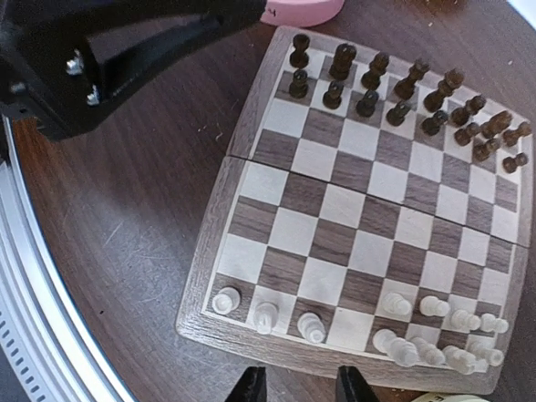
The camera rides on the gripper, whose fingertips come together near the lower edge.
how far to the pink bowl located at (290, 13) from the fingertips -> 304 millimeters
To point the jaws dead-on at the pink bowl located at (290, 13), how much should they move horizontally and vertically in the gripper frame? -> left: 8 millimeters, up: 166 millimeters
